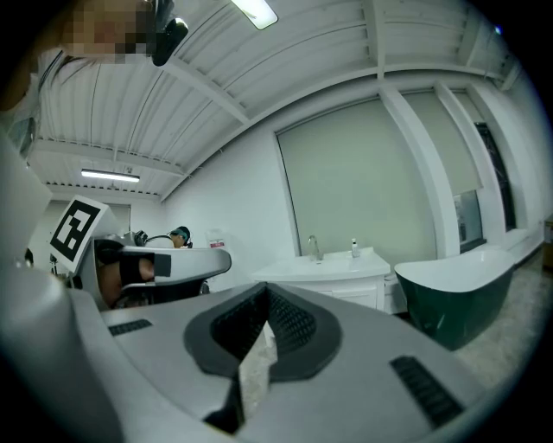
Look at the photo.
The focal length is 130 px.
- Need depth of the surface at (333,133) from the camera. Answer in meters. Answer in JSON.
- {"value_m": 1.254}
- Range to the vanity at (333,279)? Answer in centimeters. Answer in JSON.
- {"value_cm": 70.9}
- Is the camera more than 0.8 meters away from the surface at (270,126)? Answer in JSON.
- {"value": true}
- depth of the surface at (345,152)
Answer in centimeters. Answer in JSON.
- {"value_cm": 120.4}
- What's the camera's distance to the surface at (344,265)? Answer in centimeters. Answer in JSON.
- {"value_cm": 83.4}
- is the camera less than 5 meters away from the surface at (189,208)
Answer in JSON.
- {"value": true}
